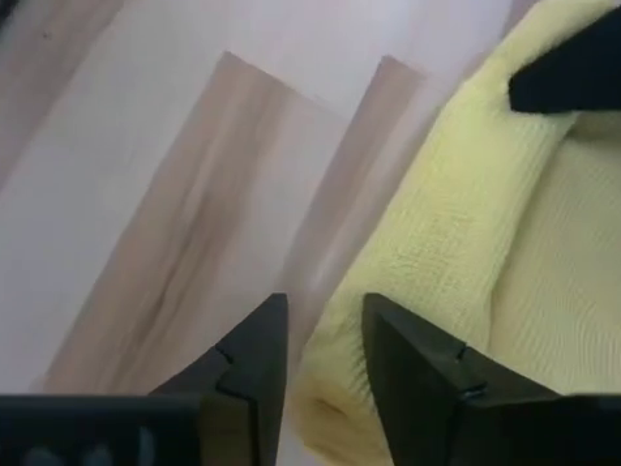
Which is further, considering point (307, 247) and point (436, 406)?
point (307, 247)

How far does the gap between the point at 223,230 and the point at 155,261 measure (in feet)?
0.067

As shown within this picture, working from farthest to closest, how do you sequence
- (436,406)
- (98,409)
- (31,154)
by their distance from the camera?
1. (31,154)
2. (436,406)
3. (98,409)

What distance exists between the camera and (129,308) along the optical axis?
0.363ft

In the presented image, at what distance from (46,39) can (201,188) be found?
2.37 inches

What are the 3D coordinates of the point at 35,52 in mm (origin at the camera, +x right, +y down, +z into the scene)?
(-77, -50, 113)

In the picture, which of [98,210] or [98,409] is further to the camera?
[98,210]

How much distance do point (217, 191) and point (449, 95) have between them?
0.084 m

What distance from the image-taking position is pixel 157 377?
0.361ft

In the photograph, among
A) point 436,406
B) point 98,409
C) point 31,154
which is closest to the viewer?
point 98,409

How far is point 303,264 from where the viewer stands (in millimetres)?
124

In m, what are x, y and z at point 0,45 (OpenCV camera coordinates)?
(-0.085, -0.052, 0.110)

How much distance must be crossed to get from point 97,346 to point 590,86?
0.477 feet

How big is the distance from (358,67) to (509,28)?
0.196 ft

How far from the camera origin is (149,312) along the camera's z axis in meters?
0.112

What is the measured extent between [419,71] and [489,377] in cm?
10.9

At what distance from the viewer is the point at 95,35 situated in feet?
0.386

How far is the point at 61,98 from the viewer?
0.370ft

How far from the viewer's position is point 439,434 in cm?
6.6

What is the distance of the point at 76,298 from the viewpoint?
0.353 feet

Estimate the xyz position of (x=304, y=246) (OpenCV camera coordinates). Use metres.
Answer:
(-0.002, 0.004, 0.125)

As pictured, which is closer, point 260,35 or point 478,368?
point 478,368

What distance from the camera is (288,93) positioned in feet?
0.426
